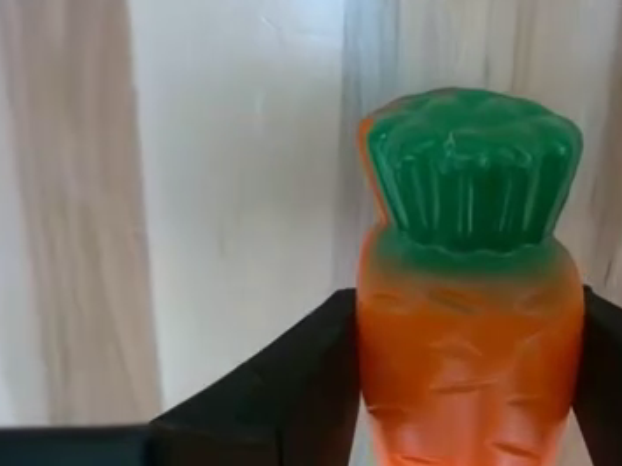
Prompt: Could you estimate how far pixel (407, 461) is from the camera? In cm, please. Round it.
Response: 10 cm

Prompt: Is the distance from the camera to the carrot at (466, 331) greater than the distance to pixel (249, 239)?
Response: no

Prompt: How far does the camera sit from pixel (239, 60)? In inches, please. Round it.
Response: 5 in

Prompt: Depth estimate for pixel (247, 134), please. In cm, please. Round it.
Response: 12 cm

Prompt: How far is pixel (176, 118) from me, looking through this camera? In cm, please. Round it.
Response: 13 cm

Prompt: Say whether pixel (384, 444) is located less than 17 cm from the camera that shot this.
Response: yes

